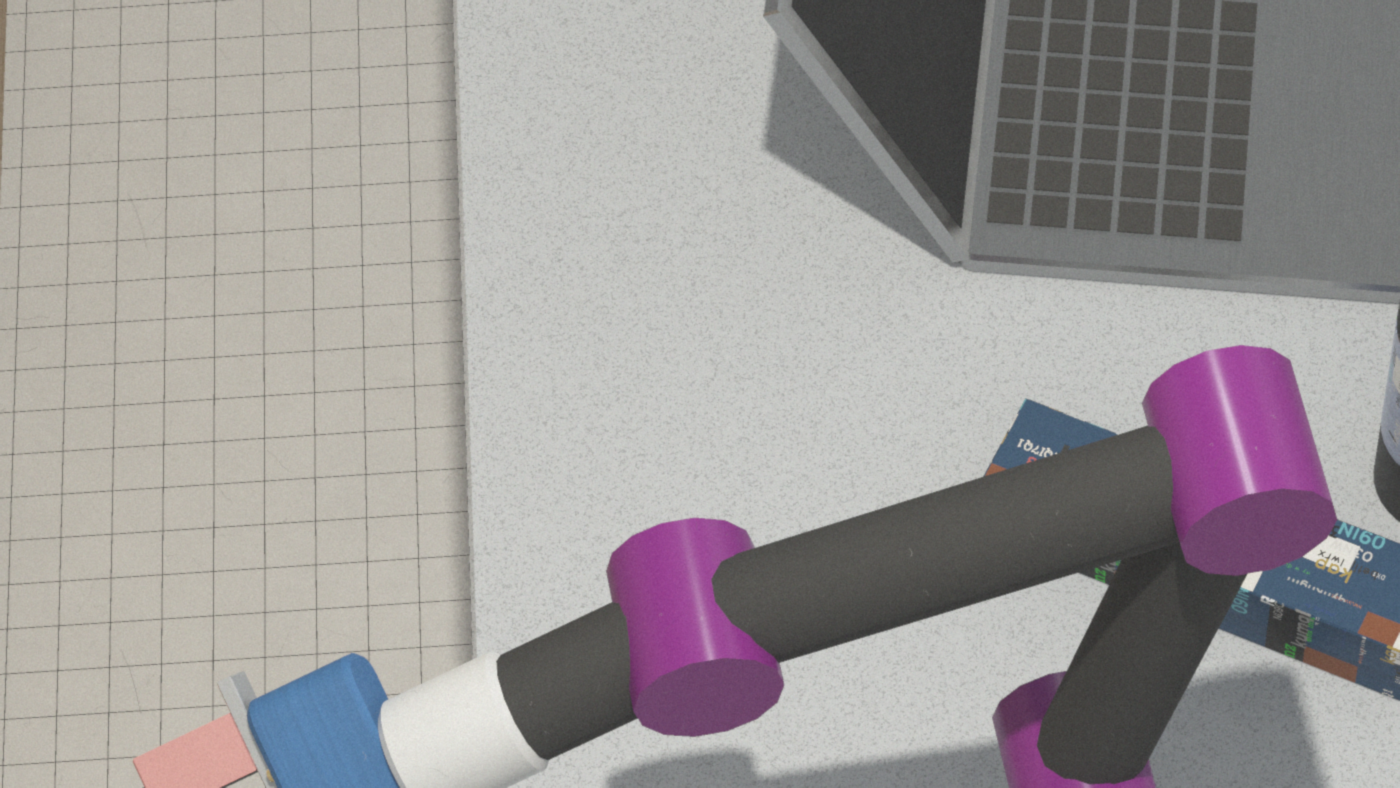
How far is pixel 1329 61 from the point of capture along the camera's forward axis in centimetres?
212.4

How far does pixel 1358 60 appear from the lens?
2.124 metres

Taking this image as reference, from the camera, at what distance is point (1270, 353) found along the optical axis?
1637 millimetres

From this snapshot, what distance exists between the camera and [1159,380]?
5.382 feet

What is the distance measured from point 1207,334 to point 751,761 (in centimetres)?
28.6

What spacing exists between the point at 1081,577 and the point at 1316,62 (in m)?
0.282

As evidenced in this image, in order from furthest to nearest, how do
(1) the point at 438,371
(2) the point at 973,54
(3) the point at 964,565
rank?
1. (1) the point at 438,371
2. (2) the point at 973,54
3. (3) the point at 964,565

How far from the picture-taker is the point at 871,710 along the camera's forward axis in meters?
1.968

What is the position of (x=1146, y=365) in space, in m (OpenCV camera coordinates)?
(0.193, -0.012, 2.055)

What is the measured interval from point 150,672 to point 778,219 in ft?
2.606

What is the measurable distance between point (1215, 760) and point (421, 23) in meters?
1.205

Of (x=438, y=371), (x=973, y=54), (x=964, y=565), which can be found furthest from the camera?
(x=438, y=371)

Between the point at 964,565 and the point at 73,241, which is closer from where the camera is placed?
the point at 964,565

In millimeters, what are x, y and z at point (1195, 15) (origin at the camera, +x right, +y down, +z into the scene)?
(223, -170, 2140)

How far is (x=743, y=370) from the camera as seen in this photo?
206.1 cm

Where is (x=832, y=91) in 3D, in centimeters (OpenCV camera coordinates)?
(5.5, -12.6, 198.4)

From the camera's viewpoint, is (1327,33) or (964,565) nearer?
(964,565)

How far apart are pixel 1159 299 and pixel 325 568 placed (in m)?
0.858

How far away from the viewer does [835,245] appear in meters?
2.095

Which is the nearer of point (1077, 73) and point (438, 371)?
point (1077, 73)

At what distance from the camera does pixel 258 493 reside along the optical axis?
9.307 ft

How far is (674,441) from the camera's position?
6.702ft

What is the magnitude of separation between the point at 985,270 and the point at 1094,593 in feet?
0.550
